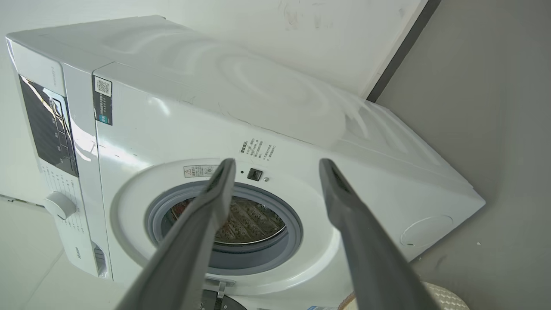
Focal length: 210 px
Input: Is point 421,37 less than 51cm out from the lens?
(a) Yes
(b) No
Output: b
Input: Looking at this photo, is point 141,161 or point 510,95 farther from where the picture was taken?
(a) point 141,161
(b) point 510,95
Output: b
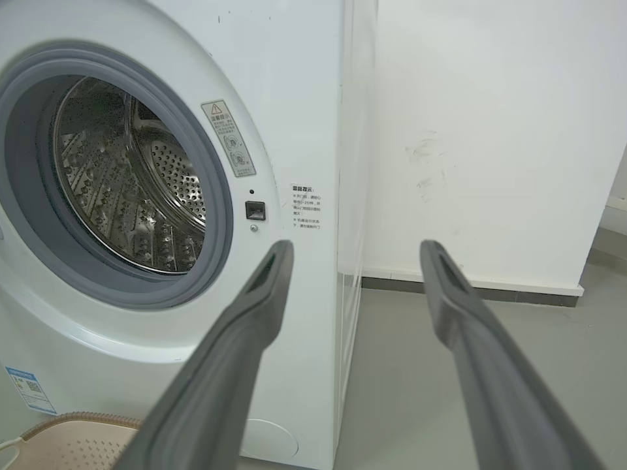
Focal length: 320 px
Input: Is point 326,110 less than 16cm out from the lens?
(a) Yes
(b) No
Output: b
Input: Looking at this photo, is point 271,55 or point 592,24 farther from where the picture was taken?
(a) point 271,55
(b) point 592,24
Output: b
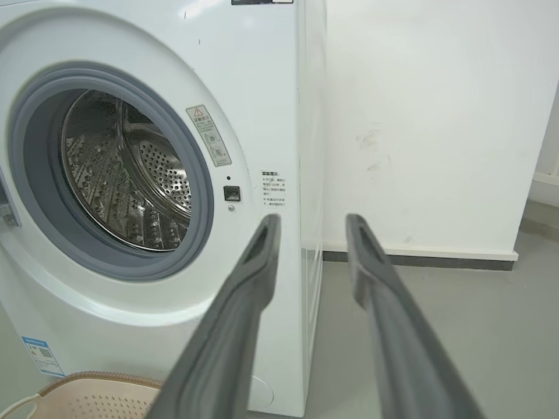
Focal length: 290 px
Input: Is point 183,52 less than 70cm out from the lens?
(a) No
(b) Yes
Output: b
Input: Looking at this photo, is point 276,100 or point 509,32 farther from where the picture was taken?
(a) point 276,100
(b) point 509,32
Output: b
